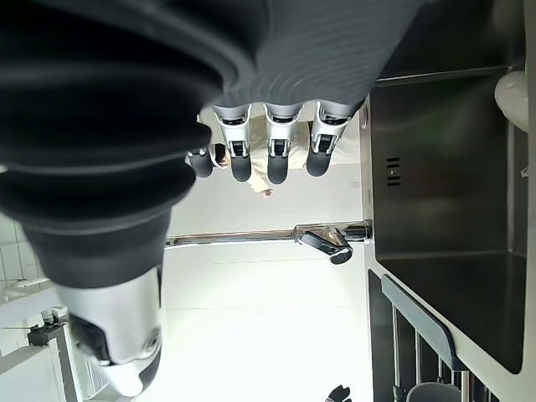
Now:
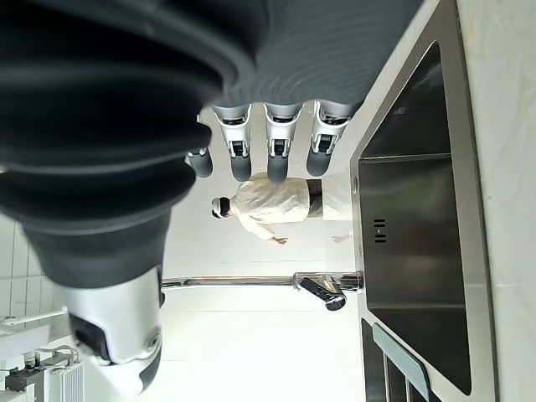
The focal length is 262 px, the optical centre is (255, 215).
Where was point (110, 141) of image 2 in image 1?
on the gripper
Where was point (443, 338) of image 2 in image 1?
[467, 293]
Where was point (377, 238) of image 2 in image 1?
[389, 180]
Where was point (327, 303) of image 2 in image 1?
[331, 256]
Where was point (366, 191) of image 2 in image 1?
[378, 126]
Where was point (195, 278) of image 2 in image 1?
[188, 237]
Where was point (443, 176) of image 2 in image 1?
[473, 100]
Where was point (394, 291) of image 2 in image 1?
[407, 239]
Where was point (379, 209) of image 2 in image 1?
[393, 147]
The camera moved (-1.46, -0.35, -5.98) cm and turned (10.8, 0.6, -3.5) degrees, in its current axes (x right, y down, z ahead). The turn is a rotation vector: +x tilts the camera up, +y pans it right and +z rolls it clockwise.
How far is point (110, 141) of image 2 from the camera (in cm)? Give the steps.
Same point in image 1: it moves with the camera, so can't triangulate
Depth: about 4.3 cm
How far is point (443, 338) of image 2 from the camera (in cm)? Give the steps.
Same point in image 1: (467, 293)
Lens distortion: small
Without the rotation = (467, 293) rotated by (-10.8, -0.6, 3.5) degrees = (473, 364)
Shift in x = 473 - 443 = 30 px
Pixels from centre = 473 - 255 = 218 px
Depth = (focal length * move right - pixels from centre * move ahead) / shift = (262 * (-1.46) - 218 * (-5.98)) / 30 = (-382.52 - (-1303.64)) / 30 = 921.12 / 30 = 30.7 cm
